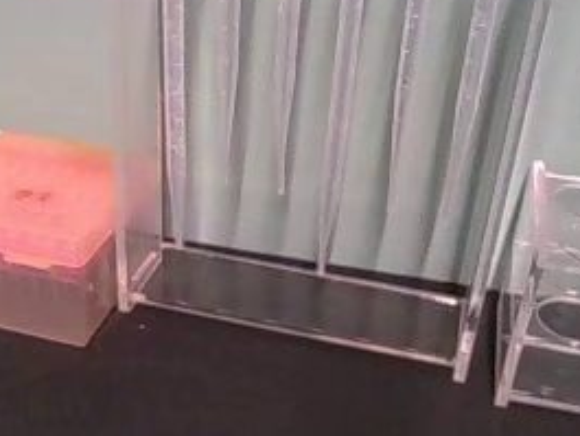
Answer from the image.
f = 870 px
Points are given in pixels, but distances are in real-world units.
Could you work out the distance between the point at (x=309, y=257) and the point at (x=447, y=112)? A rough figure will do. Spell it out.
four inches
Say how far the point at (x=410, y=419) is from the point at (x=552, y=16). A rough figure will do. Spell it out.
seven inches
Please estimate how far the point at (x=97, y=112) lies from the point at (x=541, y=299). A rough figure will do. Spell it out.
nine inches
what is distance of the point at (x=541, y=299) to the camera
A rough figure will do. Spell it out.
fifteen inches
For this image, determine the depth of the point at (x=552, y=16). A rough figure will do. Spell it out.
fourteen inches
